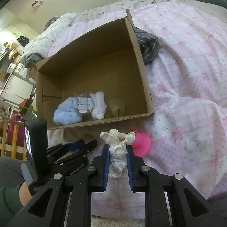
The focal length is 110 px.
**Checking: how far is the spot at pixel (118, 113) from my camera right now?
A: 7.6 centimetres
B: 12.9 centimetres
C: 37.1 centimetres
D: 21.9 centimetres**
D

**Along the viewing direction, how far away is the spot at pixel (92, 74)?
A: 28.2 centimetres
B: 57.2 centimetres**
A

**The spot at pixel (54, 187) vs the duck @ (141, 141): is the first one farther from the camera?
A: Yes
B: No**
B

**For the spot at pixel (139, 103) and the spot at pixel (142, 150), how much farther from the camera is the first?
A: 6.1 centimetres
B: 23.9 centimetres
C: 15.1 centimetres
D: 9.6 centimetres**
A

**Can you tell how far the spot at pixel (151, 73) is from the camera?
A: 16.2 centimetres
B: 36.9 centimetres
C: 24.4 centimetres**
C

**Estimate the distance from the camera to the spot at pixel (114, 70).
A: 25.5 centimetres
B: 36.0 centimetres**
A

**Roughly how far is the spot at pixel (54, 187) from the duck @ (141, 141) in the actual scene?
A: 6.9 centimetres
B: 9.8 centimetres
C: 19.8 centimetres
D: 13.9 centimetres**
D

